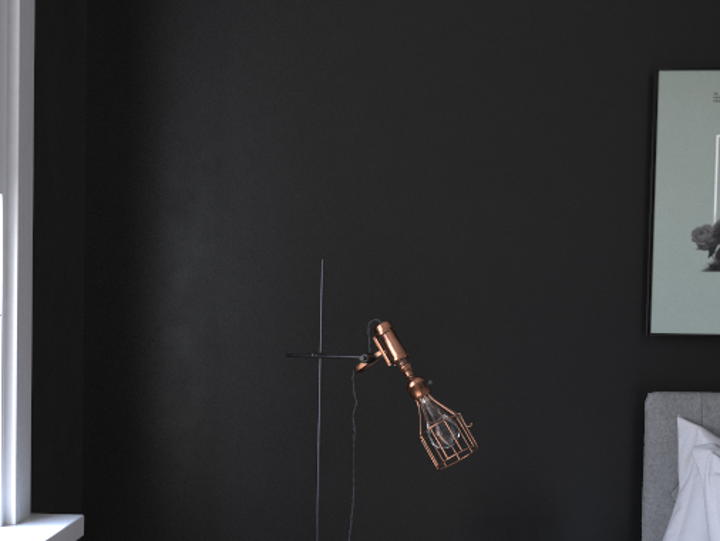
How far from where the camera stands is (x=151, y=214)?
531 centimetres

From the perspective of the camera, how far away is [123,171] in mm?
5321

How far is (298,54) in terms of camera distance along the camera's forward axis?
5.35m

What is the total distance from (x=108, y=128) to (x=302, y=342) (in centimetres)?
122

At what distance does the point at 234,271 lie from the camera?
17.4ft

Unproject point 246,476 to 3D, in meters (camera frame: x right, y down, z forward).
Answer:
(-0.47, 0.87, 5.26)

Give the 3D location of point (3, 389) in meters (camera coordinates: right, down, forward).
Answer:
(-1.06, 0.35, 3.67)

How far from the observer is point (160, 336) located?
17.3ft

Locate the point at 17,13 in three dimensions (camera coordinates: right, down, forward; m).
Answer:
(-1.02, -0.76, 3.77)

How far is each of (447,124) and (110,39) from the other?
1.46 meters

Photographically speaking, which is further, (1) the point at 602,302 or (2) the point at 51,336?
(1) the point at 602,302

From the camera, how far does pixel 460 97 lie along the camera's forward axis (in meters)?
5.34

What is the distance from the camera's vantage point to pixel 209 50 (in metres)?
5.35

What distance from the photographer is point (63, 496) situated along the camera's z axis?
491 centimetres

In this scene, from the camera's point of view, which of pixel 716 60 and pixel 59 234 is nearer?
pixel 59 234

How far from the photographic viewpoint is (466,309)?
5.30 meters

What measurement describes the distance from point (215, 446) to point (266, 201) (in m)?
1.05

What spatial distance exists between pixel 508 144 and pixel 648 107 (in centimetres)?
57

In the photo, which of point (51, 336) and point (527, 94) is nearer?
point (51, 336)

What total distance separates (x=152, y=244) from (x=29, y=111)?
1.49m

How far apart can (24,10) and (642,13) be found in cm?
265
